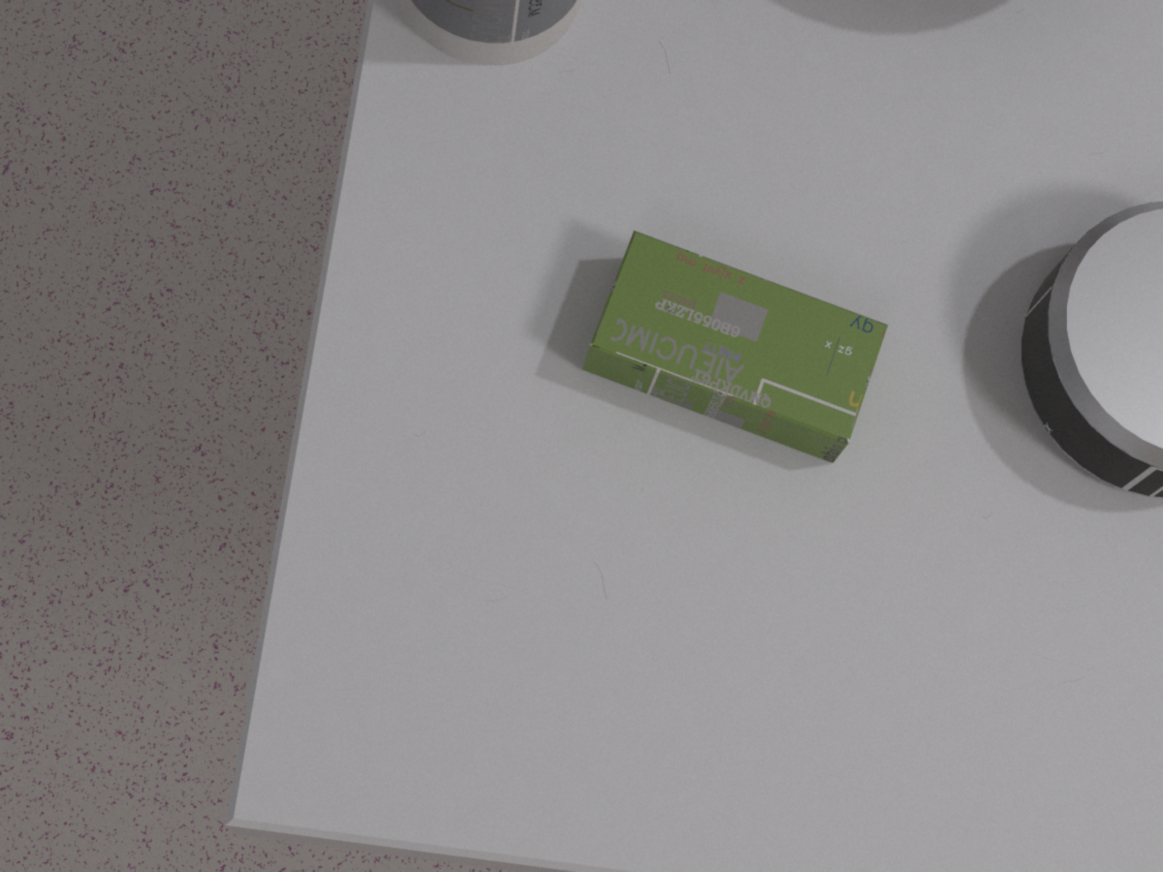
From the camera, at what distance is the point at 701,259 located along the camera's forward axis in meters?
0.587

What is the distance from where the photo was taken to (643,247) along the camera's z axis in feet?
1.923

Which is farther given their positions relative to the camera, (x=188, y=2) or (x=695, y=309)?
(x=188, y=2)

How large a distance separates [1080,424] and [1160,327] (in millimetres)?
37

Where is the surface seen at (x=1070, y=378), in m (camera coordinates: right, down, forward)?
(0.141, -0.017, 0.576)

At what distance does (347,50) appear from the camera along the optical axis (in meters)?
1.627

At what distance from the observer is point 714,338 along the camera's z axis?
58.0 cm

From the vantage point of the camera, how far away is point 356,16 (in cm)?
163.7

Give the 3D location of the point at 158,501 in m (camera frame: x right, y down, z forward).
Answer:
(-0.318, 0.049, 1.506)

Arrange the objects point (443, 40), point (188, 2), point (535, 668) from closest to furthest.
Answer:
point (535, 668) → point (443, 40) → point (188, 2)

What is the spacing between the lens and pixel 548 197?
2.010ft

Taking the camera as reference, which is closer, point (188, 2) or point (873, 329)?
point (873, 329)

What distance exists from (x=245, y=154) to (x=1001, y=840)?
114.6 centimetres

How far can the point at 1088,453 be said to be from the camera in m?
0.589

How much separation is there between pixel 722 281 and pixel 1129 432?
124mm

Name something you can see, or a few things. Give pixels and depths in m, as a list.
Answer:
- box (736, 347): 0.580 m

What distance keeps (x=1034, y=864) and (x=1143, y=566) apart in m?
0.096

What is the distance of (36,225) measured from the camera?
1.560m
